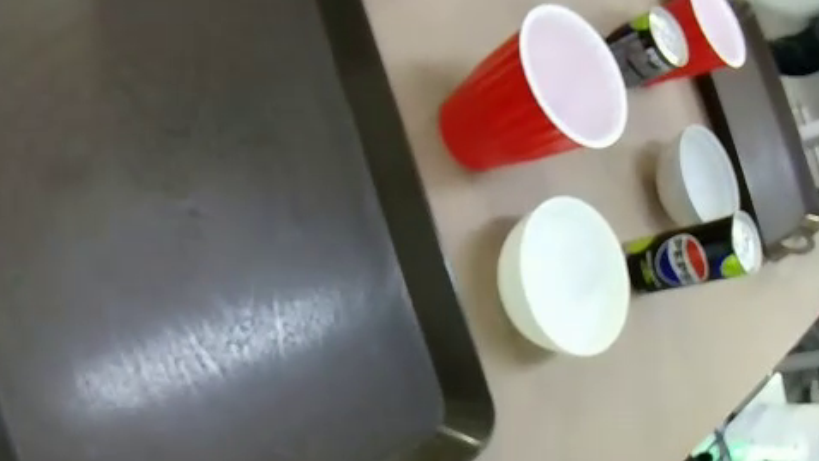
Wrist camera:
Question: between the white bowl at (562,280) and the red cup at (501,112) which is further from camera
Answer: I'd go with the white bowl.

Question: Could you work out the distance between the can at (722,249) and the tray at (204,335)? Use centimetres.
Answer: approx 37.6 centimetres

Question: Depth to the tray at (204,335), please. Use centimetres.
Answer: About 29.9 centimetres from the camera.

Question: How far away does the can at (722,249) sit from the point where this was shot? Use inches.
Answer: Close to 18.2 inches.

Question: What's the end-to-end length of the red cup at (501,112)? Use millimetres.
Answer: Approximately 121 millimetres.

